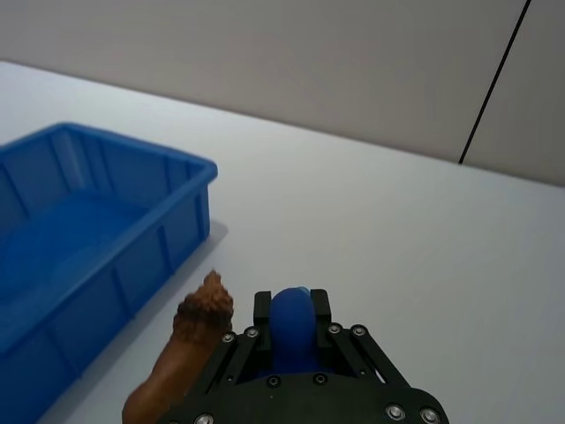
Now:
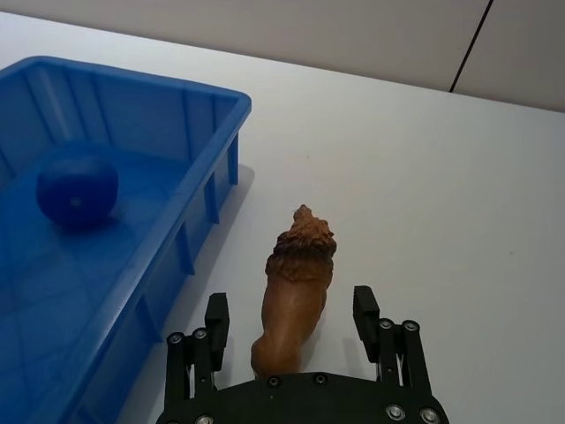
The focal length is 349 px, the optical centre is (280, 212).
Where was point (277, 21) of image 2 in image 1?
[291, 91]
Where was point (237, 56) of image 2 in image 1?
[254, 119]
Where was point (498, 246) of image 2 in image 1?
[454, 331]
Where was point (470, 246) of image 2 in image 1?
[421, 327]
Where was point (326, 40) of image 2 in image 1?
[335, 108]
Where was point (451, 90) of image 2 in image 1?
[461, 161]
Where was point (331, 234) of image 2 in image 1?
[231, 299]
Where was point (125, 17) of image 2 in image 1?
[167, 84]
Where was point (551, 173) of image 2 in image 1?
[547, 257]
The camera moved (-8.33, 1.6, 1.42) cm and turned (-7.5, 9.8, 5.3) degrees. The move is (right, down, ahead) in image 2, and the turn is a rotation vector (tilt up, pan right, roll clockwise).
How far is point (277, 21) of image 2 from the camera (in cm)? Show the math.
In image 1: (291, 91)
Lens distortion: small
With the camera's turn undone = (291, 91) rotated by (7.5, -9.8, -5.3) degrees = (216, 37)
Shift in x = 216 - 277 = -61 px
Pixels from centre = 216 - 280 = -64 px
Depth = (focal length * move right - pixels from centre * move ahead) / shift = (349 * (-8.33) - (-64) * 1.42) / (-61) = (-2907.17 - (-90.88)) / (-61) = -2816.29 / (-61) = 46.2 cm
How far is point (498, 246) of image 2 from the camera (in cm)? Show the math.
In image 1: (454, 331)
Lens distortion: small
With the camera's turn undone = (454, 331) rotated by (7.5, -9.8, -5.3) degrees = (388, 264)
Shift in x = 388 - 498 = -110 px
Pixels from centre = 388 - 280 = 108 px
Depth = (focal length * move right - pixels from centre * move ahead) / shift = (349 * (-8.33) - 108 * 1.42) / (-110) = (-2907.17 - 153.36) / (-110) = -3060.53 / (-110) = 27.8 cm
